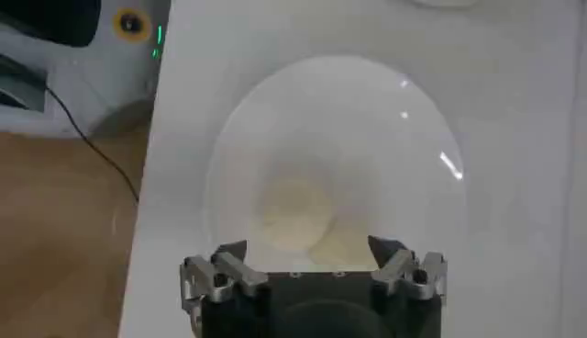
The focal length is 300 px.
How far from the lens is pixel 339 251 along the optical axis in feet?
1.100

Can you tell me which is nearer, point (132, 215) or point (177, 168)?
point (177, 168)

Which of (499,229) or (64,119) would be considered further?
(64,119)

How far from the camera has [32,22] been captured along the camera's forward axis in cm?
64.9

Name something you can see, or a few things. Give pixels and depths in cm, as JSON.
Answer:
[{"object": "plate", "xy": [404, 147], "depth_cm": 36.2}, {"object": "buns", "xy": [295, 211], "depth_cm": 32.5}]

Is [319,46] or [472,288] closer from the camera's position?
[319,46]

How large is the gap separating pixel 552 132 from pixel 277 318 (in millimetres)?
524

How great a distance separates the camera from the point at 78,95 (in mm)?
720

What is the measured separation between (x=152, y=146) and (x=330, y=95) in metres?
0.196

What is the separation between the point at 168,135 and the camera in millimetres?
301

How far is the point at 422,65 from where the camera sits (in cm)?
38.3

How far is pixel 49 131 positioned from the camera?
2.384ft

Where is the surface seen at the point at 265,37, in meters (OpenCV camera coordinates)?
(-0.033, -0.151, 0.331)

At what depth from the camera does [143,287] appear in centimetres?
29.1

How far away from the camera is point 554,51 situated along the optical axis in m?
0.445

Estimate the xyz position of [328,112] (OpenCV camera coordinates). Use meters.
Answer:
(0.037, -0.068, 0.338)

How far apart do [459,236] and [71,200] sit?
103.9 cm

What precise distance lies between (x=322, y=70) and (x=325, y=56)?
0.034m
